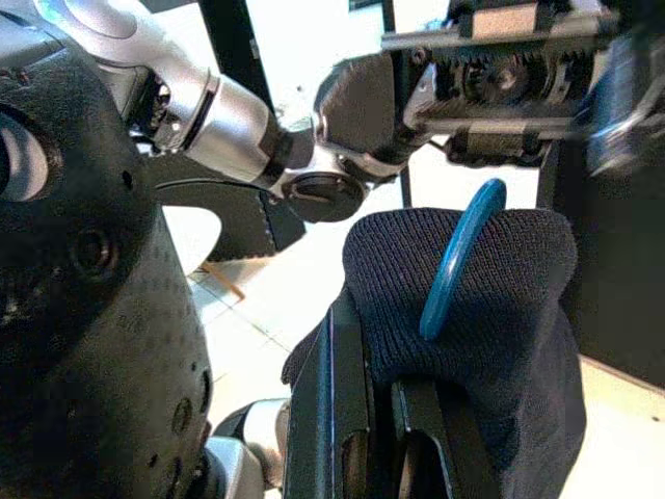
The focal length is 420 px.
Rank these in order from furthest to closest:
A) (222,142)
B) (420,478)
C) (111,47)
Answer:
(222,142)
(111,47)
(420,478)

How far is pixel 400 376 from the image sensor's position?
7.1cm

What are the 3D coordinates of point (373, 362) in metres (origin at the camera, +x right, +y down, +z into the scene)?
(0.007, 0.021, 0.073)

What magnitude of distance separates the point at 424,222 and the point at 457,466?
0.139 ft

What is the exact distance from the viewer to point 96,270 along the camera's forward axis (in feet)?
0.611

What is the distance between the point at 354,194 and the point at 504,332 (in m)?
0.288

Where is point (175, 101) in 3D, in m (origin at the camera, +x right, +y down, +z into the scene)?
(-0.108, -0.096, 0.281)

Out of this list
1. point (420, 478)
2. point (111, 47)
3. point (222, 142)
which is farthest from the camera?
point (222, 142)

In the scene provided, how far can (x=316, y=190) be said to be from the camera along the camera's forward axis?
355mm

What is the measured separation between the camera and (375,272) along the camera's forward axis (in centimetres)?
7.9

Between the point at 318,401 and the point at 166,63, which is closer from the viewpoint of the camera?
the point at 318,401

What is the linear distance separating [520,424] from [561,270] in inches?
1.29

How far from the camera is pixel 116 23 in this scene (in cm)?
24.9

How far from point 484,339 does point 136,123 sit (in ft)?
0.917

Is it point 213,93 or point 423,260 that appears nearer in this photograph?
point 423,260

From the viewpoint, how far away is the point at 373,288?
0.256ft

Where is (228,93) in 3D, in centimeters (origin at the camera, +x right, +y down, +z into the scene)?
(-7.8, -11.0, 30.6)

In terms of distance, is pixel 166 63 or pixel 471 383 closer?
pixel 471 383

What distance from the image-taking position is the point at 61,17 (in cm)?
23.0

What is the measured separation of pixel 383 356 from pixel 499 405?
24 mm

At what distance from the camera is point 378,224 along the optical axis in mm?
84

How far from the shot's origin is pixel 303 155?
34.6cm
